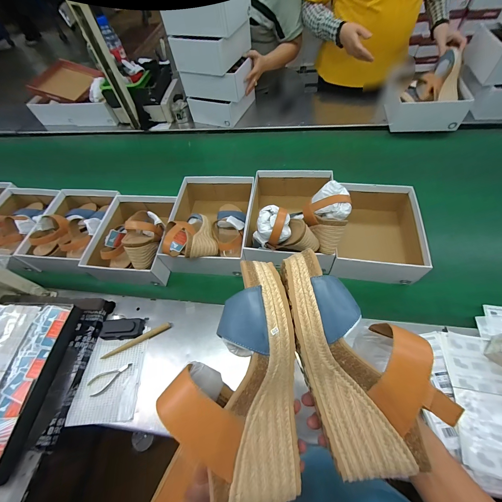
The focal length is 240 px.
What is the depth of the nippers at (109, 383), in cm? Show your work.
Edge pixels: (91, 397), (129, 363)
Physical span ≈ 12.2 cm
Span in pixels = √((129 − 91)² + (397 − 363)²) = 51 px
Depth = focal length × physical span / span in pixels = 240 × 12.2 / 51 = 57.4 cm
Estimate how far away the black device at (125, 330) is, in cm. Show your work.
Edge pixels: (101, 329), (144, 329)
Physical span ≈ 11.1 cm
Span in pixels = 144 − 101 = 43 px
Depth = focal length × physical span / span in pixels = 240 × 11.1 / 43 = 62.0 cm
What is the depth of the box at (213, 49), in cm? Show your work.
Edge pixels: (173, 60), (251, 45)
Physical span ≈ 31.1 cm
Span in pixels = √((251 − 173)² + (60 − 45)²) = 79 px
Depth = focal length × physical span / span in pixels = 240 × 31.1 / 79 = 94.5 cm
